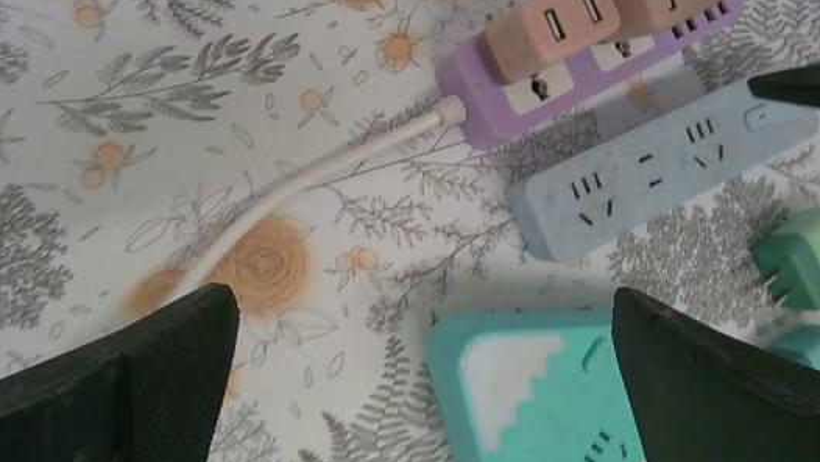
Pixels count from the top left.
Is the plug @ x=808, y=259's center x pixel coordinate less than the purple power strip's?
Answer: no
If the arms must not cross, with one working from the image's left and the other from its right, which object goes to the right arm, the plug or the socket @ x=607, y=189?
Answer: the plug
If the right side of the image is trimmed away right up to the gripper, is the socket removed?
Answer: yes
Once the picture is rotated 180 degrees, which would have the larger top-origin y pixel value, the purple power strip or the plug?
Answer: the purple power strip
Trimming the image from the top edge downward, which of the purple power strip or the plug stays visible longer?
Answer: the plug
